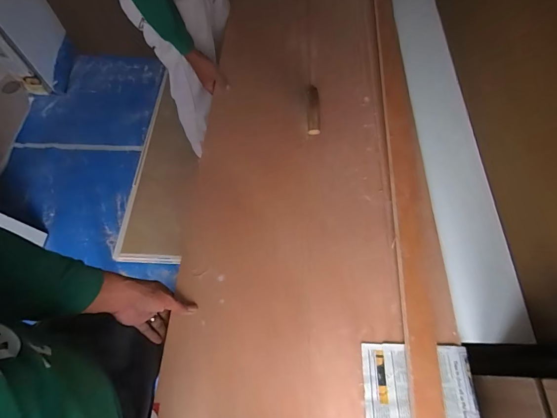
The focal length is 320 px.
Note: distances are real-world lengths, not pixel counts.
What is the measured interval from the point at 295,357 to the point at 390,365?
0.171 meters

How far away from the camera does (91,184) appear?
1625mm

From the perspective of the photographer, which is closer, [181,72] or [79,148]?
[181,72]

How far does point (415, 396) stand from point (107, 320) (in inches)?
21.39

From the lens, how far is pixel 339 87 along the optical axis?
0.905 meters

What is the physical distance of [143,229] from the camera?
1449 mm

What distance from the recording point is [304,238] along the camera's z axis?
708mm

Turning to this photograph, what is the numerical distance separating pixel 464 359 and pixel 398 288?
0.164 m

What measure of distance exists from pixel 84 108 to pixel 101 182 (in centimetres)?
48.5

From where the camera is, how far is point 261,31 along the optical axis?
869mm

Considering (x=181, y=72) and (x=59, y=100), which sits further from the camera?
(x=59, y=100)

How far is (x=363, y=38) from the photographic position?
2.950 ft

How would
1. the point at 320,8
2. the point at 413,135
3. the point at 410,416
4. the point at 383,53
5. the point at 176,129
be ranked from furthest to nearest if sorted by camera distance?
the point at 176,129
the point at 320,8
the point at 383,53
the point at 413,135
the point at 410,416

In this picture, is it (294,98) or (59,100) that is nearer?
(294,98)

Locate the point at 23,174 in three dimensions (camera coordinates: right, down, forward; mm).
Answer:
(-1304, -176, 1628)

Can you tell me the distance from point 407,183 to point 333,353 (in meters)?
0.402

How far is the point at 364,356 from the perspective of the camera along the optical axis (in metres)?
0.581

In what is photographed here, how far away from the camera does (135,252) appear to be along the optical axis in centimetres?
143.2

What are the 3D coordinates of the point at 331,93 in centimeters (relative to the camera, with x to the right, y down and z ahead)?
(15.1, -32.7, 90.2)

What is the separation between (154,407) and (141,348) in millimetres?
102

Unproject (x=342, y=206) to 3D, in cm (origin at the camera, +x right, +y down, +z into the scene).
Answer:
(14.8, -0.6, 73.1)

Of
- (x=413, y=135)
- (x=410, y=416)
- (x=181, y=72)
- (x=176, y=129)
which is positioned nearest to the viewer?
(x=410, y=416)

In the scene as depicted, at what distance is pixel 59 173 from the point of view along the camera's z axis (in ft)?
5.385
